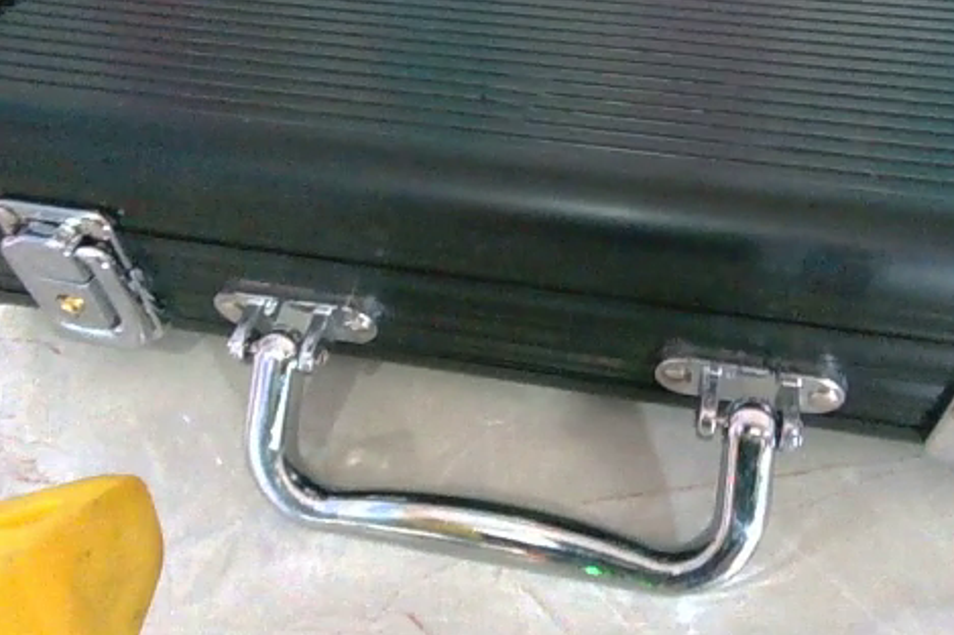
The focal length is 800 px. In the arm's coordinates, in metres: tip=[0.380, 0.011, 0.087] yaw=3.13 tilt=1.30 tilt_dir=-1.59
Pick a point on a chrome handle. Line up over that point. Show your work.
Chrome handle: pixel (501, 509)
Where the gripper would land: (556, 531)
Error right in the picture ≈ -0.009 m
Error up in the picture ≈ 0.034 m
Picture right, in the arm's axes = (cos(yaw), sin(yaw)) = (cos(3.13), sin(3.13)) = (-1.000, 0.012)
Picture up, in the arm's axes = (-sin(yaw), cos(yaw)) = (-0.012, -1.000)
Move = error right × picture right + error up × picture up = -0.009 × (-1.000, 0.012) + 0.034 × (-0.012, -1.000) = (0.009, -0.034) m
Goal = tip + move = (0.380, 0.011) + (0.009, -0.034) = (0.389, -0.023) m
Length of the move = √(0.009² + (-0.034)²) = 0.035 m
Lined up before moving (within 0.02 m)? 0.035 ≥ 0.02, so no
